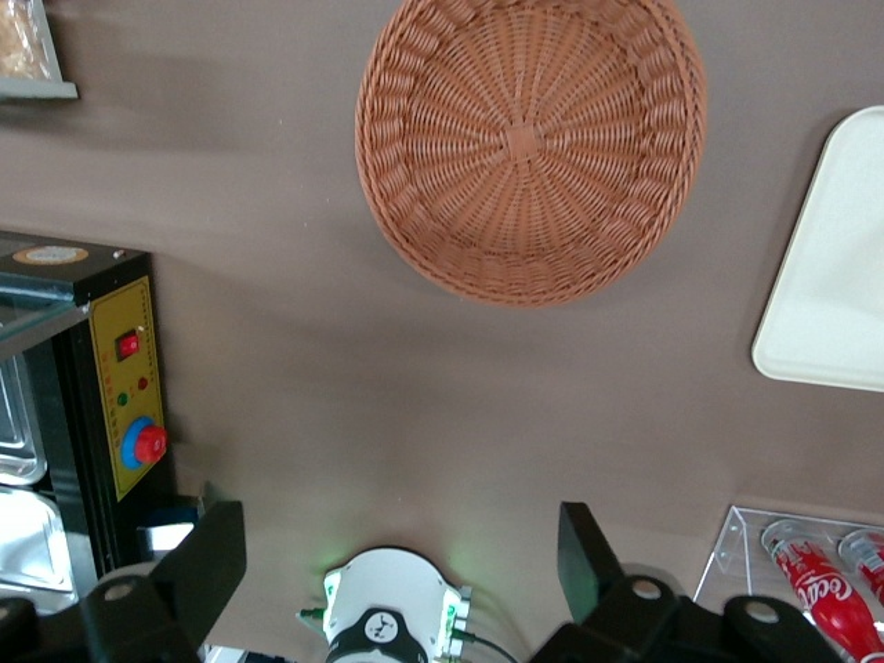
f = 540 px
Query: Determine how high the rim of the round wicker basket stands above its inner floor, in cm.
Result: 4.9
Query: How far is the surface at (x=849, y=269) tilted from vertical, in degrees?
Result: 89
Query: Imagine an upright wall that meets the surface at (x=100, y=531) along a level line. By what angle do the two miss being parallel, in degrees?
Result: 56
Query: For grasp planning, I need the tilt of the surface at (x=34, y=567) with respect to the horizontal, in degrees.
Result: 2
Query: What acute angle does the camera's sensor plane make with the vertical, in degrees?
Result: 67
